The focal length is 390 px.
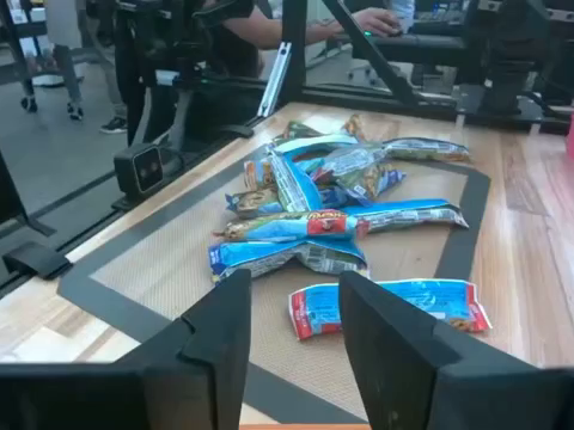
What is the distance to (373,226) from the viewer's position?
365 millimetres

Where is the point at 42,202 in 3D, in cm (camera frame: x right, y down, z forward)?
(-111.5, -5.7, 167.9)

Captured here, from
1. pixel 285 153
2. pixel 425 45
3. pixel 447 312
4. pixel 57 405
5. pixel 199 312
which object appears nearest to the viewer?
pixel 57 405

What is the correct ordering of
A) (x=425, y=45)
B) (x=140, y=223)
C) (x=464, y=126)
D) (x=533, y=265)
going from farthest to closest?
(x=425, y=45) → (x=464, y=126) → (x=140, y=223) → (x=533, y=265)

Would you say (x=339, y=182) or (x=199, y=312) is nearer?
(x=199, y=312)

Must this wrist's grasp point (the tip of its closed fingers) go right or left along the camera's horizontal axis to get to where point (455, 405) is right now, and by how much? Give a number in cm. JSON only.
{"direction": "right", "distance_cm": 2.0}

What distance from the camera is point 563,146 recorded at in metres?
0.58

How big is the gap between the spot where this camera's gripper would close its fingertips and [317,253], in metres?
0.20

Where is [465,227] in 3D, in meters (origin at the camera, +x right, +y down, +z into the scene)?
(0.173, 0.012, 0.389)

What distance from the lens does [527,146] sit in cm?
58.2

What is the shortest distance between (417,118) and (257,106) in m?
0.30

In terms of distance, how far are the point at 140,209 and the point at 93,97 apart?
325.4cm

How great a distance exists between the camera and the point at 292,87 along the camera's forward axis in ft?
2.44

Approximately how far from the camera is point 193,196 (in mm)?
428

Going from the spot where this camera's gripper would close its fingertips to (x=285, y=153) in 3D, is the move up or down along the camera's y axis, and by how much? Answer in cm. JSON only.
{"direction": "up", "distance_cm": 8.4}

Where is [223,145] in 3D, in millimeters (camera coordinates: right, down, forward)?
(-94, -102, 561)

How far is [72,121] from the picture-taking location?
2.63 meters

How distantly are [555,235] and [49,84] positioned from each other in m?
3.79

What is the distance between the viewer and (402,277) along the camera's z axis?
0.32 metres

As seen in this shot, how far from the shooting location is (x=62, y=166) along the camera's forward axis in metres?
2.01

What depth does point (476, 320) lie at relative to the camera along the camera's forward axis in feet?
0.90

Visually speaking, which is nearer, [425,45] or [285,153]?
[285,153]

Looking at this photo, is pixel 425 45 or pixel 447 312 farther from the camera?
pixel 425 45

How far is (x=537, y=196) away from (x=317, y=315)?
1.086ft

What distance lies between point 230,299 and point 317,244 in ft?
0.75

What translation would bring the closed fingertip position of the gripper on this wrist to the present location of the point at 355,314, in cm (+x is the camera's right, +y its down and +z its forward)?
(1.3, 0.4, -1.9)

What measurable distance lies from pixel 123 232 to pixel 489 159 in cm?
47.1
